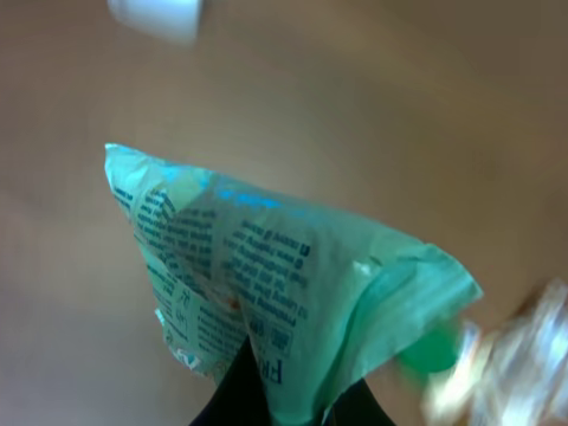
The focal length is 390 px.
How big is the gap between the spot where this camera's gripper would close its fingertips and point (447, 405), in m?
0.428

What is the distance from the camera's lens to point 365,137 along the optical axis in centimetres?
44.6

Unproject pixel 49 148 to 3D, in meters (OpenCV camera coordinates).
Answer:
(-0.221, -0.061, 0.369)

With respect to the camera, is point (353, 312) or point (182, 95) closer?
point (353, 312)

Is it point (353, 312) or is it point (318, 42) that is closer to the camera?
point (353, 312)

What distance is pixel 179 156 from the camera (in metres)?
0.396

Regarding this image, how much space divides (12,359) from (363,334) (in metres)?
0.389

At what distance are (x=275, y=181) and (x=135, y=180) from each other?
0.312m

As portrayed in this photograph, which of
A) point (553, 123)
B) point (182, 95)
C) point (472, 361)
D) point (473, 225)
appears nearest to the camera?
point (182, 95)

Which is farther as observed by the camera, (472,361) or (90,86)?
(472,361)

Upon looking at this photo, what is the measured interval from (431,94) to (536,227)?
22.7 cm

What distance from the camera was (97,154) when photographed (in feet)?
1.241

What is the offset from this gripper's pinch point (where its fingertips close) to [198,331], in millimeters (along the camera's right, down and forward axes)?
(-28, -2, 13)

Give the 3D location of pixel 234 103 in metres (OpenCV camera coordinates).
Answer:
(-0.052, -0.118, 0.415)

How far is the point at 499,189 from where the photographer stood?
0.483 m

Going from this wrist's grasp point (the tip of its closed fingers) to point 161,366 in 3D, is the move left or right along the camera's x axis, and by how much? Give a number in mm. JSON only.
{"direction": "left", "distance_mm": 121}

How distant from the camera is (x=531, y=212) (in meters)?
0.492

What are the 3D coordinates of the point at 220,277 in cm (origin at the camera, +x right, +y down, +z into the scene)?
(-1.4, 1.4, 8.5)

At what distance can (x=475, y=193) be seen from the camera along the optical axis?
474 millimetres

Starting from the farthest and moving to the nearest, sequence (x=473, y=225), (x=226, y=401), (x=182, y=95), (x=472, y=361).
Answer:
(x=473, y=225), (x=472, y=361), (x=182, y=95), (x=226, y=401)

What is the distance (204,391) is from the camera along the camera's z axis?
378 mm

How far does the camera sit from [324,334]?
0.225ft

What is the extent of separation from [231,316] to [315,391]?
30 mm

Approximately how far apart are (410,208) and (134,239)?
305mm

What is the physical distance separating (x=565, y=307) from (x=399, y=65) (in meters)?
0.383

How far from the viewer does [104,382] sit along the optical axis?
1.182ft

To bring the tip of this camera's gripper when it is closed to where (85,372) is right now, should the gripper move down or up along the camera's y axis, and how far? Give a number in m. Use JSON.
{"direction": "down", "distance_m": 0.111}
